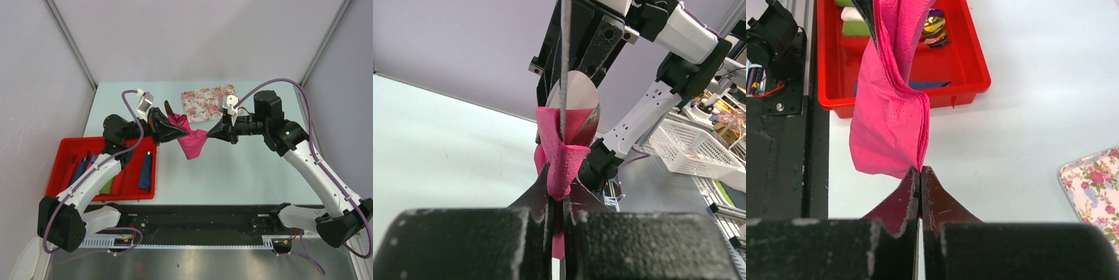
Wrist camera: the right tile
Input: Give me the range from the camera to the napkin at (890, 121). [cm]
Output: 15.3
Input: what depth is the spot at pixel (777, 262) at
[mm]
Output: 31
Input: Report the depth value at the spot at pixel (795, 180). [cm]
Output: 45.6
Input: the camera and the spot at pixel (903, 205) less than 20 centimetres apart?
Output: Yes
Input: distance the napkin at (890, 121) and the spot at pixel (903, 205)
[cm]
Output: 7.1
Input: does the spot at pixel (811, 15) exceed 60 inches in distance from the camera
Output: No
